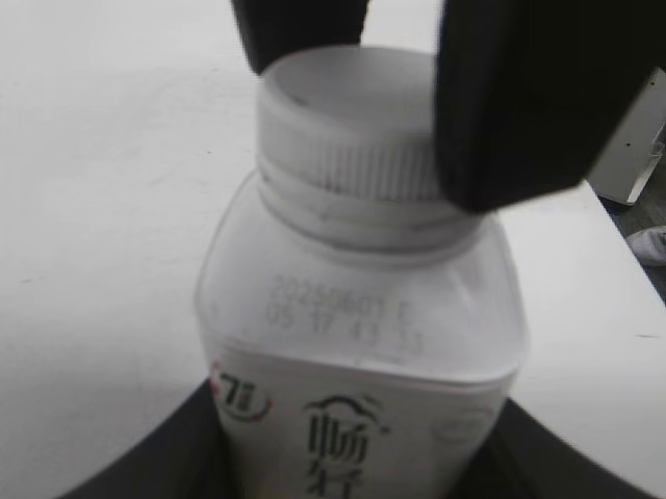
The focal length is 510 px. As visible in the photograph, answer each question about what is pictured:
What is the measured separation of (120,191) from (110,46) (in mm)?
203

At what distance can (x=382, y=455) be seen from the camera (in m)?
0.083

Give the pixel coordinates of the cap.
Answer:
[349,135]

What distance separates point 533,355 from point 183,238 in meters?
0.146

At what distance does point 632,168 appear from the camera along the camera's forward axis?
130.7 cm

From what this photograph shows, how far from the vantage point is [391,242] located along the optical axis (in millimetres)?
75

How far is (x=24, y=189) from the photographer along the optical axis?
24.3 cm

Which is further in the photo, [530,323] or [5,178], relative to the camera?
[5,178]

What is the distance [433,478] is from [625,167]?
4.727 ft

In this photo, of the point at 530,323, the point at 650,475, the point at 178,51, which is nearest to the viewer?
the point at 650,475

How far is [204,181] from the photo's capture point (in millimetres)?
254

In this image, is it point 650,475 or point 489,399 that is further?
point 650,475

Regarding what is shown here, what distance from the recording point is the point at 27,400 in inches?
6.11

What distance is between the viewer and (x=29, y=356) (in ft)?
0.551

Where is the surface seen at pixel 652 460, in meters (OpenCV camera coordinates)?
(0.096, 0.069, 0.155)

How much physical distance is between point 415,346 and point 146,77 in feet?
1.088

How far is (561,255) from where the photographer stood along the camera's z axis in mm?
229

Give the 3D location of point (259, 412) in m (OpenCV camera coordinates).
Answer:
(-0.011, 0.028, 0.079)
